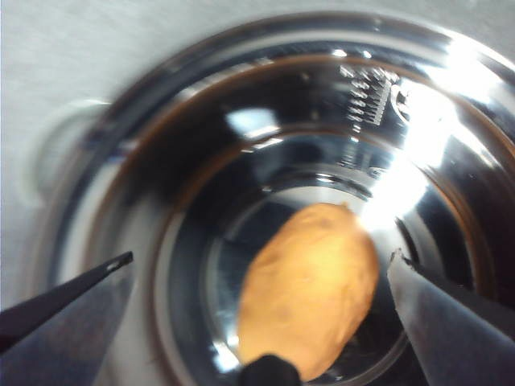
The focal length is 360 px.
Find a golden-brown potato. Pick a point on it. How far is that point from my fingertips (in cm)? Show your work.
Where the fingertips would meet: at (263, 261), depth ≈ 13.4 cm
Golden-brown potato: at (310, 285), depth ≈ 16.1 cm
Ahead = object depth - fingertip depth = 16.1 - 13.4 = 2.7 cm
Right of the fingertips ≈ 2.1 cm
Down from the fingertips ≈ 1.6 cm
Total distance = √(ahead² + right² + down²) = √(2.7² + 2.1² + 1.6²) = 3.8 cm
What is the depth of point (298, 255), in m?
0.168
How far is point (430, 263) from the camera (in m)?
0.224
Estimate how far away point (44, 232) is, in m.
0.170
